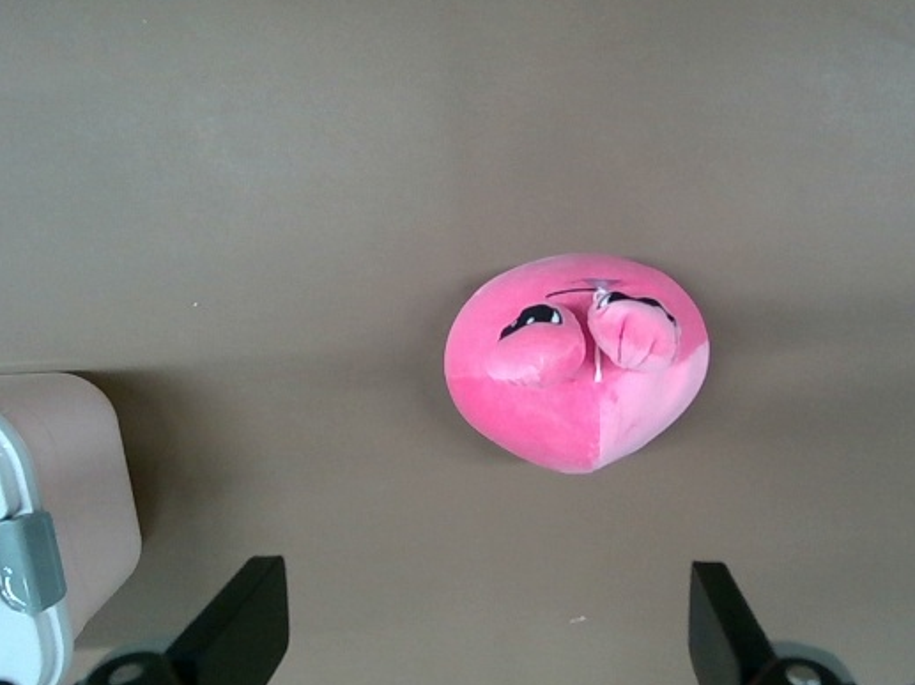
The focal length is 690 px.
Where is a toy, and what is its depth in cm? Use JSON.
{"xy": [577, 354], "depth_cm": 38.8}
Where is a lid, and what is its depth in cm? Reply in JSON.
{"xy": [23, 632], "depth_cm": 44.4}
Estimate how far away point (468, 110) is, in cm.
52.9
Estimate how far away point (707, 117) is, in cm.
52.4
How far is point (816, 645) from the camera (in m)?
0.607
